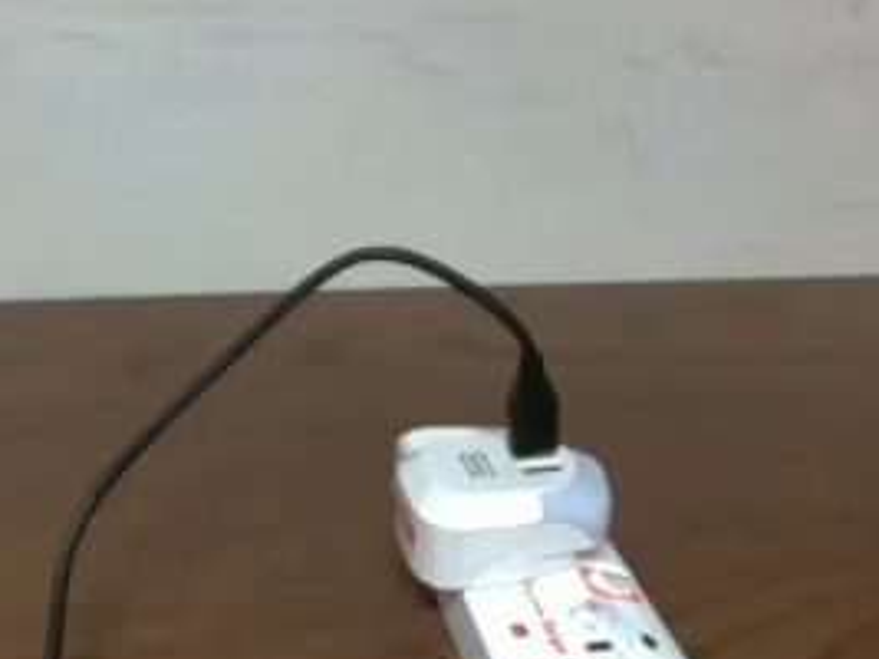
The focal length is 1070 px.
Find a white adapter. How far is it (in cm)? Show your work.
Position in the image: (502, 518)
Edges: (396, 509), (610, 509)
Apparent size = 610 - 396 = 214 px
True size ≈ 7.0 cm
Distance from the camera = focal length · true size / apparent size = 1070 · 7.0 / 214 = 35.0 cm
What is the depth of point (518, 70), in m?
0.578
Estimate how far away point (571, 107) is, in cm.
59.4
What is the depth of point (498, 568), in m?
0.347
